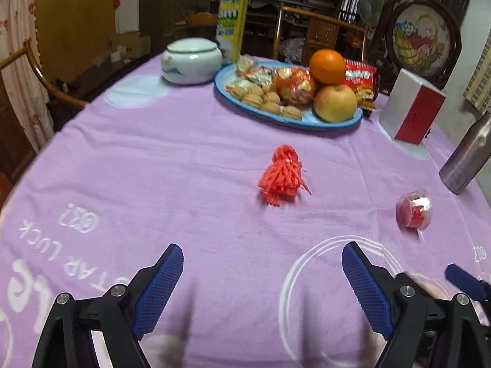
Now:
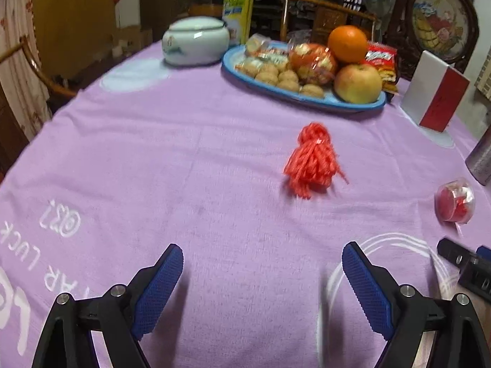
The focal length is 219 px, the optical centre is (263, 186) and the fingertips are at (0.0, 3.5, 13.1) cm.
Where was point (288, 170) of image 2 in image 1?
[260, 183]
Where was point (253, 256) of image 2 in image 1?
[232, 248]
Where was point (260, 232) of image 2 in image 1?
[239, 231]
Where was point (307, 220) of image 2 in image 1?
[276, 223]
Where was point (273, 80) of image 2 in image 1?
[258, 102]
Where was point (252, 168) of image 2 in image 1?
[235, 181]
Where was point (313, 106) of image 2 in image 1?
[291, 126]
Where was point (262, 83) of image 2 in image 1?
[248, 105]
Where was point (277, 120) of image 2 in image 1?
[260, 139]
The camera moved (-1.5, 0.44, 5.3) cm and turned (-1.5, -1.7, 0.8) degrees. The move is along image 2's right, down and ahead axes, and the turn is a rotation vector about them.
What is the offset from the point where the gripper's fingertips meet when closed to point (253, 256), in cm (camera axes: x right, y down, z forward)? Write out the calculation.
Same point in image 1: (232, 248)
Lens distortion: small
Without the rotation = (232, 248) rotated by (1.5, 1.7, -0.8) degrees = (240, 242)
Disparity in y = 242 - 256 = -14 px
Pixels from centre = 242 - 186 = 56 px
Depth = (focal length · move down - pixels from centre · move ahead) / disparity = (219 · 0.44 - 56 · 5.3) / (-14) = (96.36 - 296.8) / (-14) = -200.44 / (-14) = 14.3 cm
Right of the camera = (x - centre x) · depth / focal length = (253 - 263) · 14.3 / 219 = -0.7 cm
Down from the camera = (y - centre y) · depth / focal length = (256 - 186) · 14.3 / 219 = 4.6 cm
From the fingertips = (right, down, depth) - fingertips = (-0.7, 4.6, 14.3) - (0.0, 3.5, 13.1) = (-0.7, 1.1, 1.2) cm
Would closing now pinch that exact spot? maybe
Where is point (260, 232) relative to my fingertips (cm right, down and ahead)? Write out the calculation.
Same point in image 1: (239, 231)
Lens distortion: small
Without the rotation = (239, 231) rotated by (1.5, 1.7, -0.8) degrees = (246, 225)
Disparity in x = 246 - 260 = -14 px
Pixels from centre = 246 - 263 = -17 px
Depth = (focal length · move right - pixels from centre · move ahead) / disparity = (219 · (-1.5) - (-17) · 5.3) / (-14) = (-328.5 - (-90.1)) / (-14) = -238.4 / (-14) = 17.0 cm
Right of the camera = (x - centre x) · depth / focal length = (260 - 263) · 17.0 / 219 = -0.2 cm
Down from the camera = (y - centre y) · depth / focal length = (232 - 186) · 17.0 / 219 = 3.6 cm
From the fingertips = (right, down, depth) - fingertips = (-0.2, 3.6, 17.0) - (0.0, 3.5, 13.1) = (-0.2, 0.1, 3.9) cm
Would closing now pinch that exact spot? no
